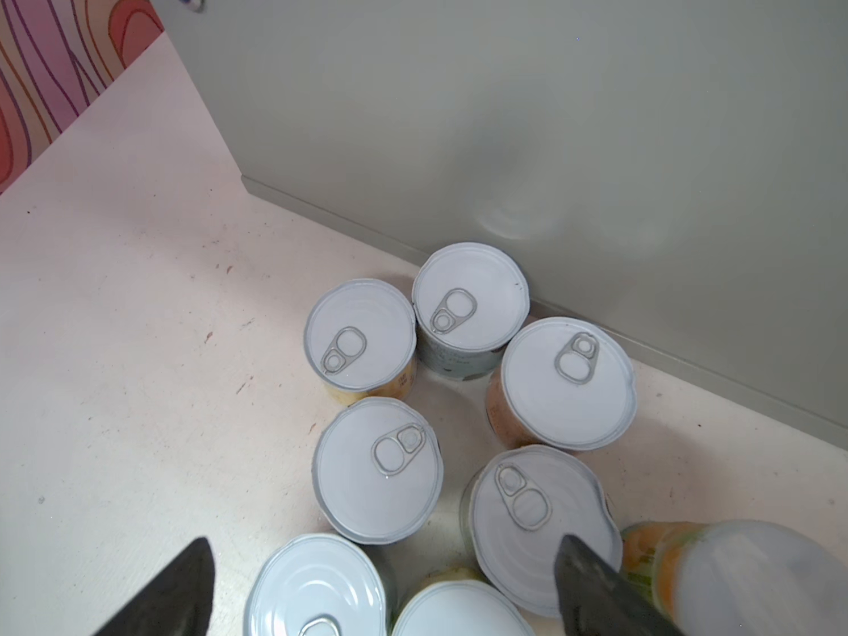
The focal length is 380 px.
The physical width of the silver-lidded can located at (x=375, y=456) comes out to 74 mm.
The silver-lidded can located at (x=375, y=456) sits 219 mm from the camera.
